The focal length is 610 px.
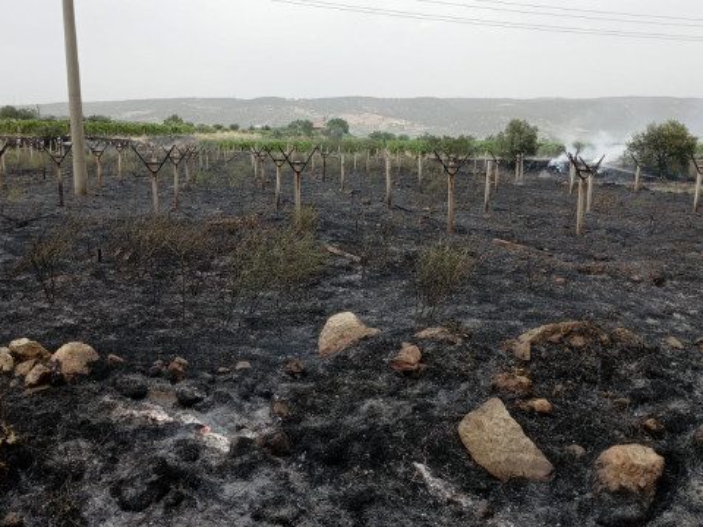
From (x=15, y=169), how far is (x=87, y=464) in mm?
30107

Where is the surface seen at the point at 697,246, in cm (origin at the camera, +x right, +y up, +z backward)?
(810, 39, -1430)

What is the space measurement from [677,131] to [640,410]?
3427 centimetres

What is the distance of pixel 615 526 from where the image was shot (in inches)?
158

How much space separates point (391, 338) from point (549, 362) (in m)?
1.67

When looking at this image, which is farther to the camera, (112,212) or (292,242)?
(112,212)

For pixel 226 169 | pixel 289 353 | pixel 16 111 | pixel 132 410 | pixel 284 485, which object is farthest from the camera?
pixel 16 111

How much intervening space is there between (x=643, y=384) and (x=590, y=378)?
0.49 metres

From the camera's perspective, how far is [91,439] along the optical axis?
15.8 ft

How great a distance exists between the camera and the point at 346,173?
34.3 metres

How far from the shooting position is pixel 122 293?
8.83 metres

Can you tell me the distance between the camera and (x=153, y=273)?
9992 mm

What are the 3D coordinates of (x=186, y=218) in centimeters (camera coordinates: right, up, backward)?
(-412, 112, -1510)

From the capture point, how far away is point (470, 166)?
46.8 m

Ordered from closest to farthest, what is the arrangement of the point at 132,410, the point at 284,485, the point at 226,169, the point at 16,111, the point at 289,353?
the point at 284,485
the point at 132,410
the point at 289,353
the point at 226,169
the point at 16,111

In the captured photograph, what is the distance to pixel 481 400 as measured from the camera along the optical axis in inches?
213

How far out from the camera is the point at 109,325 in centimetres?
748

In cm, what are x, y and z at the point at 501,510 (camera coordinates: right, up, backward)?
(104, -170, -420)

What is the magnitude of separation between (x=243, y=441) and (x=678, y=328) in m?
5.91

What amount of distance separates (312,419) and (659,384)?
3.26 meters

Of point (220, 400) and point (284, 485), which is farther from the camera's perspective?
point (220, 400)

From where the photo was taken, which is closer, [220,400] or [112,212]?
[220,400]

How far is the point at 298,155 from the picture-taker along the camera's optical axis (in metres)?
44.4
